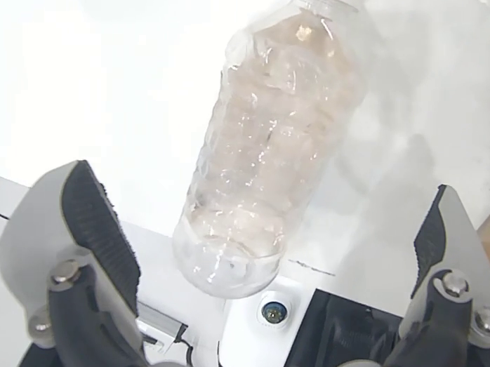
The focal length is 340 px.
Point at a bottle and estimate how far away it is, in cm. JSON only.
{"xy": [291, 92], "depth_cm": 14.9}
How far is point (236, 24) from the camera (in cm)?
18.2
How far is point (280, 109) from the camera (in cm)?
15.1
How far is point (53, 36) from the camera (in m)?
0.197
